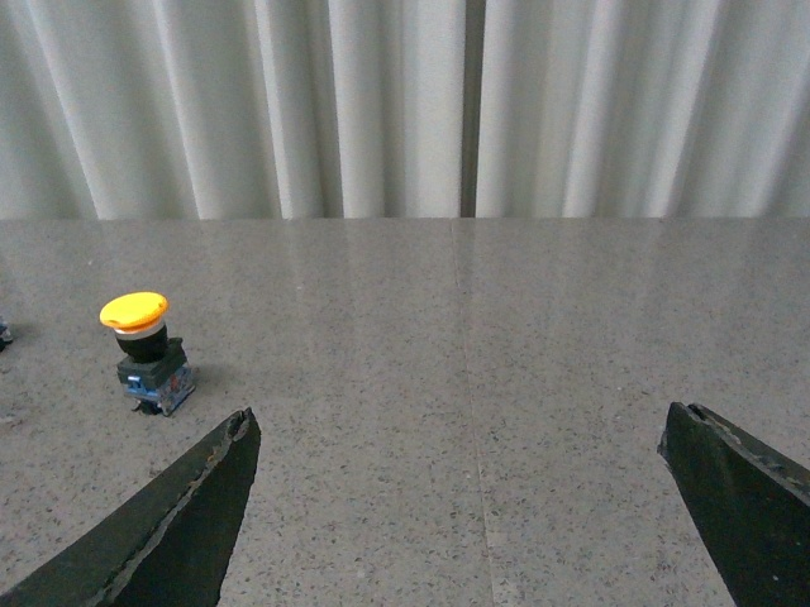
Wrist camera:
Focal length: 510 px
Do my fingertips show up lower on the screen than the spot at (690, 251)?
Yes.
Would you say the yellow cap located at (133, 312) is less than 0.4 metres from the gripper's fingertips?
Yes.
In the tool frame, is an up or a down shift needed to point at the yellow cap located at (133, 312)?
Down.
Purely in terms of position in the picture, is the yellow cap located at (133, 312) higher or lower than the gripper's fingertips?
Higher.
